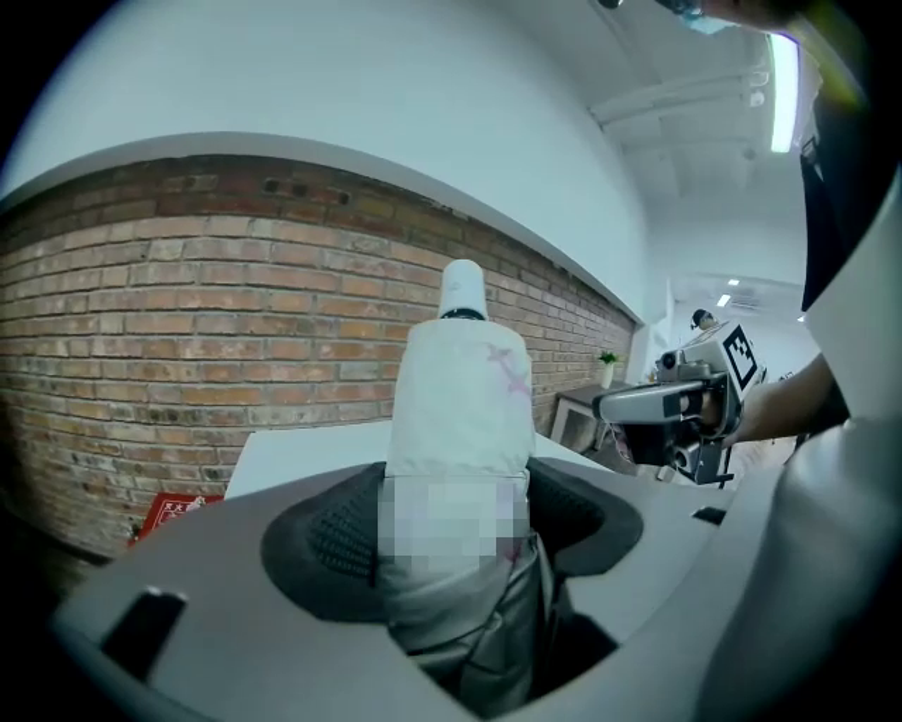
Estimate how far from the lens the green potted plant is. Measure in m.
~1.319 m

